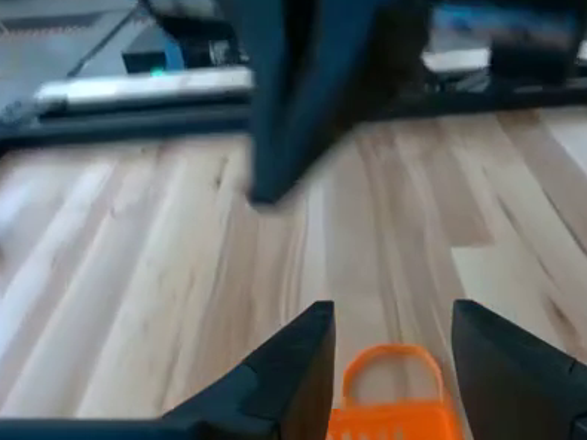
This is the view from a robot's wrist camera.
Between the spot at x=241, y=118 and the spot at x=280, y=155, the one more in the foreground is the spot at x=280, y=155.
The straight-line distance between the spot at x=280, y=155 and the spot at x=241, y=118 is three hundred fifty-seven millimetres.
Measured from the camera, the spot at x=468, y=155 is four hundred nineteen millimetres away.
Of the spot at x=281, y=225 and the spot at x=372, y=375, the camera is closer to the spot at x=372, y=375.
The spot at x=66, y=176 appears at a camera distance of four hundred seventy-six millimetres.
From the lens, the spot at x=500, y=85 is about four hundred sixty-seven millimetres away.
